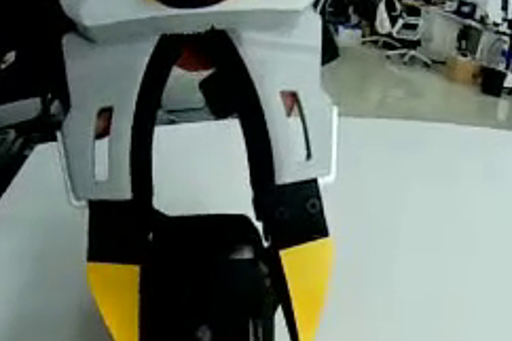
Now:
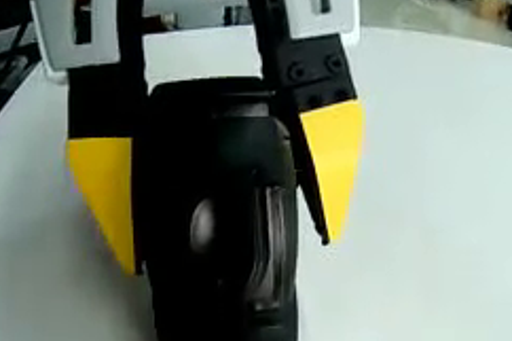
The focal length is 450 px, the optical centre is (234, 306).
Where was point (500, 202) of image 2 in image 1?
[463, 284]
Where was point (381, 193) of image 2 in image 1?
[353, 285]
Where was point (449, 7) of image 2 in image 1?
[424, 73]
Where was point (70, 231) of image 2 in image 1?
[74, 320]
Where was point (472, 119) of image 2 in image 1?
[439, 203]
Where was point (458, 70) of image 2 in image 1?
[427, 153]
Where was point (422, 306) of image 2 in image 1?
out of view
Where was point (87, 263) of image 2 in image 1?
out of view
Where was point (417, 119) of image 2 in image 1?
[387, 208]
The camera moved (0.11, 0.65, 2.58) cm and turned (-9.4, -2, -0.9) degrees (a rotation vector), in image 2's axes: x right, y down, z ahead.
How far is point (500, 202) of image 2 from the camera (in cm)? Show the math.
Match in image 1: (463, 284)
Lens distortion: too large to triangulate
Depth ≈ 22.0 cm
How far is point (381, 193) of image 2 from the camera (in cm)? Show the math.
Match in image 1: (353, 285)
Lens distortion: too large to triangulate
Depth ≈ 22.3 cm
